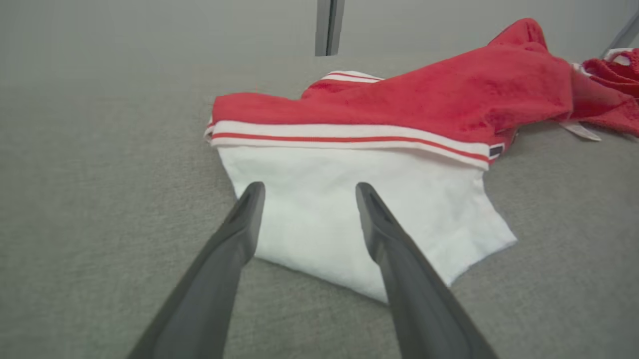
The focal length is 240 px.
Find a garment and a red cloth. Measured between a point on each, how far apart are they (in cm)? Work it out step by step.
Garment: at (409, 132), depth ≈ 15.0 cm
Red cloth: at (504, 86), depth ≈ 16.9 cm
Difference across the image ≈ 8.4 cm
Depth difference = 16.9 − 15.0 = 1.9 cm
Total distance = √(difference across the image² + depth difference²) = √(8.4² + 1.9²) = 8.6 cm
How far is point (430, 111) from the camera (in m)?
0.16
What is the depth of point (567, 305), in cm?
12.2
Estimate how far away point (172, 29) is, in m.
0.50
